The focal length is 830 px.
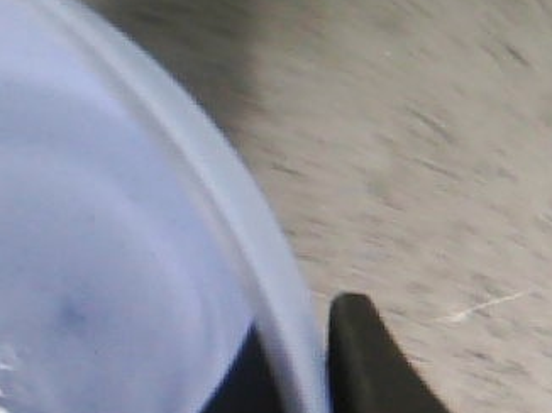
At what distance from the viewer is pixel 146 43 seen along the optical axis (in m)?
0.215

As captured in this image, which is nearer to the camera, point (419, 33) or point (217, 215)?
point (217, 215)

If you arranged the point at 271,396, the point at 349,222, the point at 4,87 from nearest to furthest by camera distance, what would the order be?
1. the point at 271,396
2. the point at 4,87
3. the point at 349,222

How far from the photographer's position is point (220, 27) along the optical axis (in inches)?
8.33

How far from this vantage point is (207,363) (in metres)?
0.152

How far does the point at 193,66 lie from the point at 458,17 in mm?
69

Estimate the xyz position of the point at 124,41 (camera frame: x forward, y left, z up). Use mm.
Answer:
(208, 38, 42)

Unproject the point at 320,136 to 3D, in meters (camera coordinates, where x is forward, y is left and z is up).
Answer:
(0.210, -0.011, 0.018)

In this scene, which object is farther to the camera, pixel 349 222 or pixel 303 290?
pixel 349 222

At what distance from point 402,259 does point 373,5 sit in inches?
2.55

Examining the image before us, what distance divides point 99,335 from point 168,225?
25mm

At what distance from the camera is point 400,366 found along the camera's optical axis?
9.4cm

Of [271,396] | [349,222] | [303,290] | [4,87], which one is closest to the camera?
[271,396]

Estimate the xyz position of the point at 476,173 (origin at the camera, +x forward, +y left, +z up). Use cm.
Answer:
(20.5, -5.0, 0.8)

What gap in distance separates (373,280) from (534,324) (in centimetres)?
4.1

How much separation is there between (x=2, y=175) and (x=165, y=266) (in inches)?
1.30

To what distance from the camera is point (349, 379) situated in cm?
9.2

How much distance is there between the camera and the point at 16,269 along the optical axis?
0.155 metres

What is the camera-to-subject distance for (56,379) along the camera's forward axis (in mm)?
158

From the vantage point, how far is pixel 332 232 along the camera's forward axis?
0.697ft

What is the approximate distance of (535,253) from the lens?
0.205 meters

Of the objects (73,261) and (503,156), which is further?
(503,156)

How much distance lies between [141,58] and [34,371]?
3.31 inches
